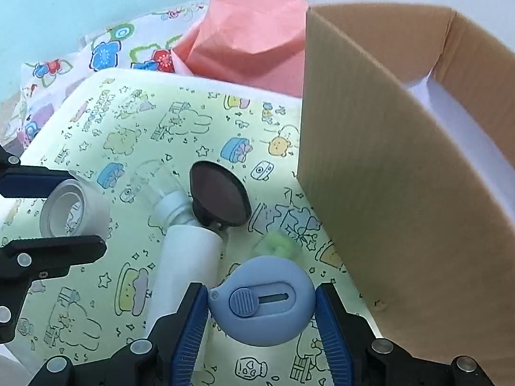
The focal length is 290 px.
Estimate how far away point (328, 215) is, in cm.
21.9
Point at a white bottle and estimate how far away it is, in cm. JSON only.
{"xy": [187, 267], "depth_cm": 20.5}
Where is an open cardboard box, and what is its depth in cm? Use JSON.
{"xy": [428, 197], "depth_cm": 10.8}
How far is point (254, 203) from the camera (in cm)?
25.5
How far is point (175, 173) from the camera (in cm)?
26.8
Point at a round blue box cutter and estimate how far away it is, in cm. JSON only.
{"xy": [261, 310], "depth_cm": 10.9}
